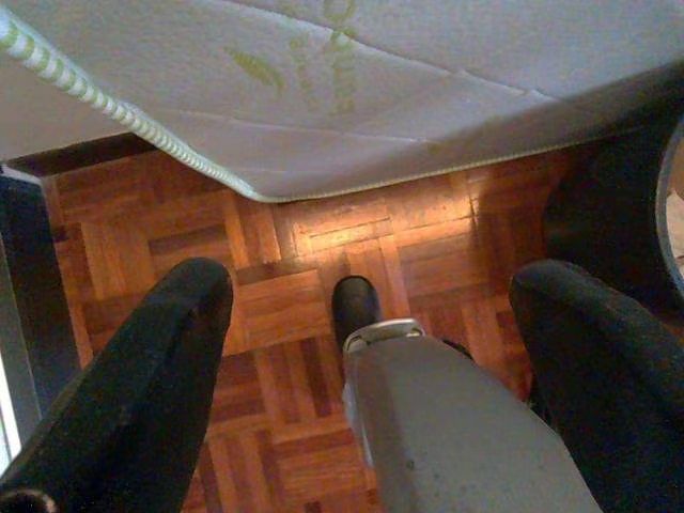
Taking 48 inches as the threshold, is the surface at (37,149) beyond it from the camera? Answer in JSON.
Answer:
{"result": false}
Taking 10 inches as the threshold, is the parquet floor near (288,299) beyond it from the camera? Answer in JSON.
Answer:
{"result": true}
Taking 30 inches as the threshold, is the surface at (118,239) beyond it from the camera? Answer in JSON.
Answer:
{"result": false}
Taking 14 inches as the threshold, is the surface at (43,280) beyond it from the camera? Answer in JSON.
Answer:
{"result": true}
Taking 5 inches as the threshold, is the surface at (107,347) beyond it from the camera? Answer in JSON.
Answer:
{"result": false}
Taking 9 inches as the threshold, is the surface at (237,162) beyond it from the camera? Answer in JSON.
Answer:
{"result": true}
